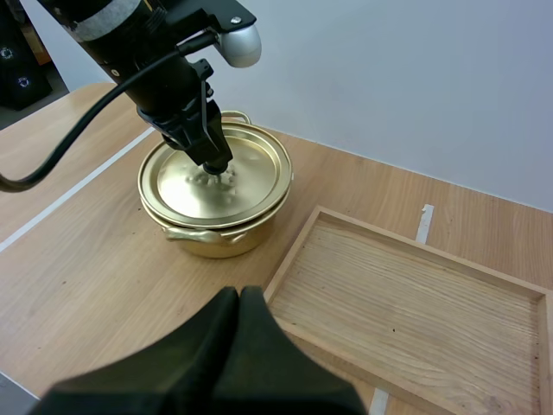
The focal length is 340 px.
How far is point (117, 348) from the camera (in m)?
0.317
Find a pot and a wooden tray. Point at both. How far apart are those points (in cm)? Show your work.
Pot: pixel (218, 216), depth ≈ 33.6 cm
Wooden tray: pixel (448, 333), depth ≈ 32.3 cm
Offset across the image ≈ 25.1 cm
Depth offset = 33.6 - 32.3 = 1.3 cm
Total distance = sqrt(offset across the image^2 + depth offset^2) = sqrt(25.1^2 + 1.3^2) = 25.1 cm
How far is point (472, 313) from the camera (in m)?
0.337
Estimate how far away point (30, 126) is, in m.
0.565
